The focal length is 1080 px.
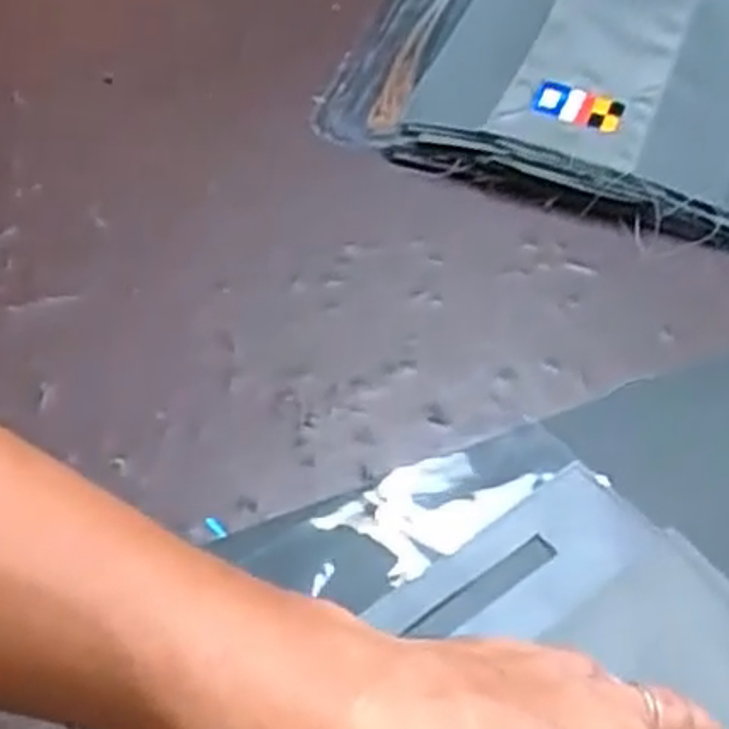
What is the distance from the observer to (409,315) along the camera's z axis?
0.504m

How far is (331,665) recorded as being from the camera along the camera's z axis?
26.4 cm

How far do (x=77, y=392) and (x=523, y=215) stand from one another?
236 mm

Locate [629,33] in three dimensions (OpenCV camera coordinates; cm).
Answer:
(15.6, -19.5, 63.9)

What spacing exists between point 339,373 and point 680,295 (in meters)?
0.174

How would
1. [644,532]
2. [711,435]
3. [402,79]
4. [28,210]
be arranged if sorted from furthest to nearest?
[402,79] > [28,210] > [711,435] > [644,532]

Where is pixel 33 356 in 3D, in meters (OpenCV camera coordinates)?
(-0.147, -0.003, 0.484)

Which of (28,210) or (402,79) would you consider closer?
(28,210)

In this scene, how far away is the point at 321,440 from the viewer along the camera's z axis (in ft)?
1.484

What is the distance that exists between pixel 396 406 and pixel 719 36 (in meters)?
0.349

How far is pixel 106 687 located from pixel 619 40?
1.678ft

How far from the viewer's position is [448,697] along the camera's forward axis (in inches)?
10.72

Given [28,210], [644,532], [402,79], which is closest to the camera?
[644,532]

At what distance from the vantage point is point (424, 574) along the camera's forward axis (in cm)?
40.7

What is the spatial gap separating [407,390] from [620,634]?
0.457 ft

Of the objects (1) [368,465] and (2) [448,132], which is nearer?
(1) [368,465]

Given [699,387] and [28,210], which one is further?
[28,210]

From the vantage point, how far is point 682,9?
661 millimetres

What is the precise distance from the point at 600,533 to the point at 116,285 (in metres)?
0.245

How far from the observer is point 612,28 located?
641 mm

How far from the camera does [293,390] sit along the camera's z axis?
466 millimetres

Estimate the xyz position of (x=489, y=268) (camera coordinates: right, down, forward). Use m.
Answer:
(0.061, -0.047, 0.529)

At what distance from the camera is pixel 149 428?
45.9 centimetres
